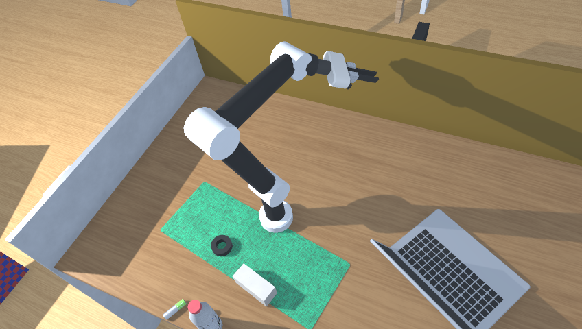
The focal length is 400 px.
The z-distance from the camera to the point at (x=476, y=301) is one thousand forty-four millimetres.
In this photo, of the bottle at pixel (x=204, y=315) and the point at (x=276, y=142), the one closer to the camera is the bottle at pixel (x=204, y=315).
In this image, the depth of the laptop at pixel (x=455, y=272) is roughly one thousand ninety-five millimetres.
